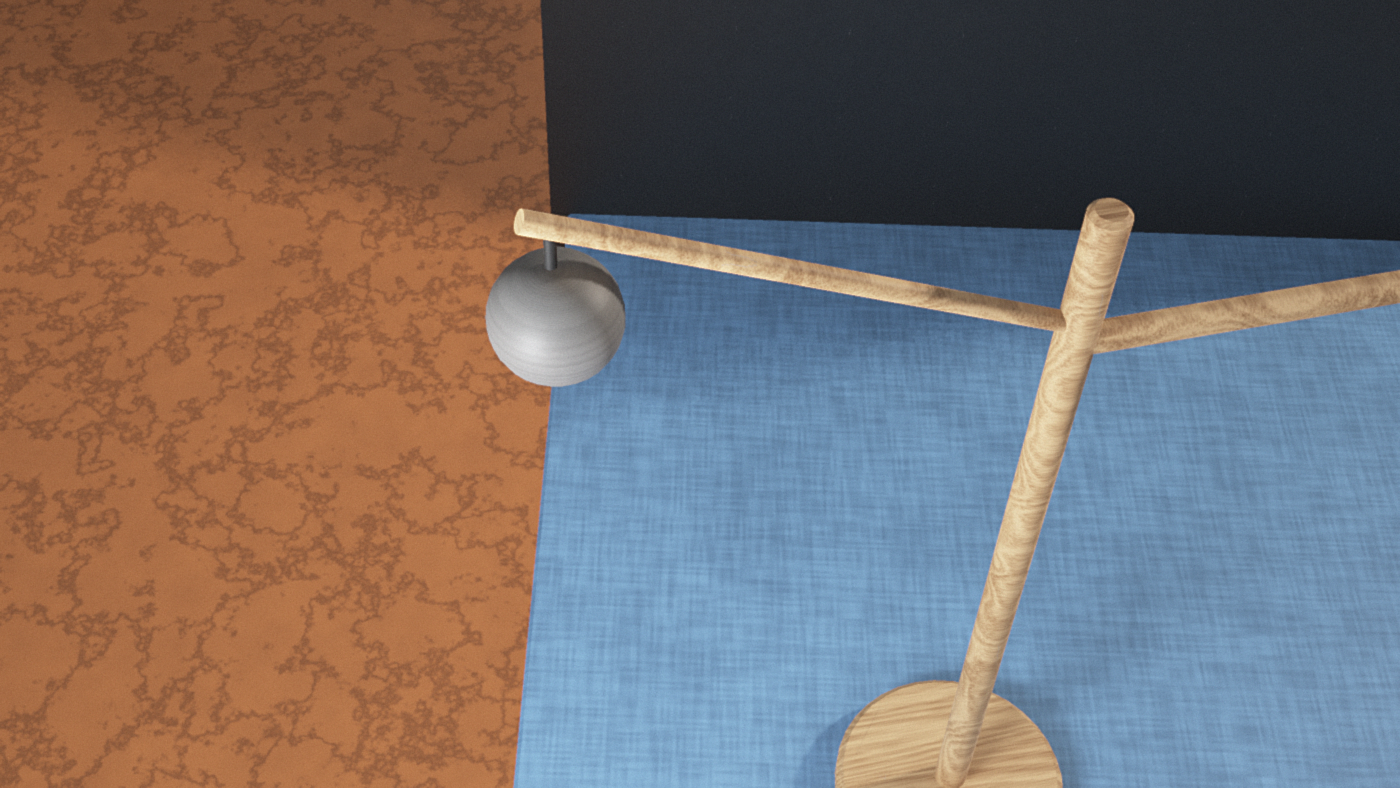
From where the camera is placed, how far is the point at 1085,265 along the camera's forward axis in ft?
1.729

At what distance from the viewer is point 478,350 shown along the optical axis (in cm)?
210.5

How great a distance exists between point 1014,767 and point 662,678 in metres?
0.167

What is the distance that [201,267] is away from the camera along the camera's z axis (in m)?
2.182

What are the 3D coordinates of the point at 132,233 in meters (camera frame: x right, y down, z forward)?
(-0.723, -0.204, 2.218)

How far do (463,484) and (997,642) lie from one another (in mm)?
1345

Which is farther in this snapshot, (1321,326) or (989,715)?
(1321,326)

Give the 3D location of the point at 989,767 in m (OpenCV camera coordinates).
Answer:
(0.130, 0.168, 0.781)

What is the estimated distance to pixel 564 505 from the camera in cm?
88.7

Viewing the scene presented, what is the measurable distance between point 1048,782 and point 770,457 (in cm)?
22.7

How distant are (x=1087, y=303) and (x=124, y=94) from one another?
2.103 meters

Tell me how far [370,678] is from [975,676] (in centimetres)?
120.4

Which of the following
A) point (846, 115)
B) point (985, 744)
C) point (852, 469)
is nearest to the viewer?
point (985, 744)

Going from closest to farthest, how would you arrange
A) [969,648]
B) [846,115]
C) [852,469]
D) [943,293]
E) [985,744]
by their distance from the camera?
[943,293]
[969,648]
[985,744]
[852,469]
[846,115]

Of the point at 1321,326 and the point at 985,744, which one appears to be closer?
the point at 985,744

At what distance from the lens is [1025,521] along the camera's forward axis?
622 millimetres

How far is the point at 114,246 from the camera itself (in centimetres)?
220.2

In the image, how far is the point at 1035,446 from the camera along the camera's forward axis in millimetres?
593

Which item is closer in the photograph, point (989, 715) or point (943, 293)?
point (943, 293)

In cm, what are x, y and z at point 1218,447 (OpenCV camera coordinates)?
(27.5, 2.8, 92.5)

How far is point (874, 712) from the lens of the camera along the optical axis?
797mm

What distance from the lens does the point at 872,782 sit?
774 mm

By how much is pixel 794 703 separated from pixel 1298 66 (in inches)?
17.36
